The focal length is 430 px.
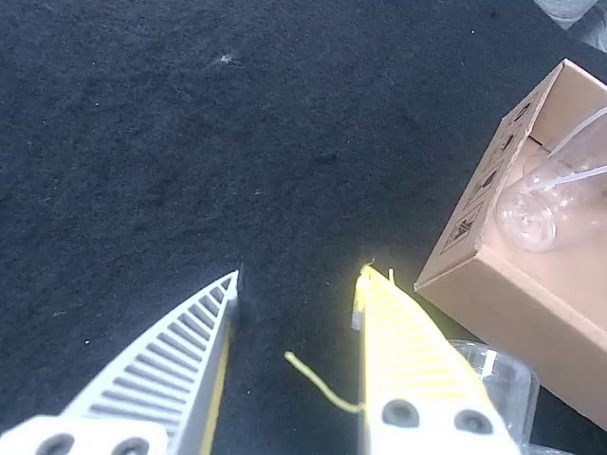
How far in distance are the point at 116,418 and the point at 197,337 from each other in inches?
1.01

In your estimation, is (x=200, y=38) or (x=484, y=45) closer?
(x=200, y=38)

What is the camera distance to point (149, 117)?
22.3 centimetres

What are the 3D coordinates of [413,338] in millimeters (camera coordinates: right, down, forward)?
(28, 27, 101)

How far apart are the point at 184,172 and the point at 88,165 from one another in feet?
0.143

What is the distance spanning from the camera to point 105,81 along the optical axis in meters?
0.227

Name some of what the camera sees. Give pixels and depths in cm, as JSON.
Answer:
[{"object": "box", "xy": [531, 285], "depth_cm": 16.4}]

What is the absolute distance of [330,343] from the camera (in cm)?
19.0

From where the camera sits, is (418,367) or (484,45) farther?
(484,45)

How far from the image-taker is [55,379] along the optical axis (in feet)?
0.528

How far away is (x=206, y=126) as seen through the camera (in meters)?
0.228

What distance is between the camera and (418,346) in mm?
98

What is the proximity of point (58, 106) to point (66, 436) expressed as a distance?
191mm

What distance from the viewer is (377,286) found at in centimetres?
12.5

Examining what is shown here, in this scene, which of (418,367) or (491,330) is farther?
(491,330)

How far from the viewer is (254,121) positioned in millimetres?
237

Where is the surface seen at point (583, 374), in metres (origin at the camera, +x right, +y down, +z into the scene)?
(0.119, 0.062, 0.177)

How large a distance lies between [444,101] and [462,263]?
0.466ft
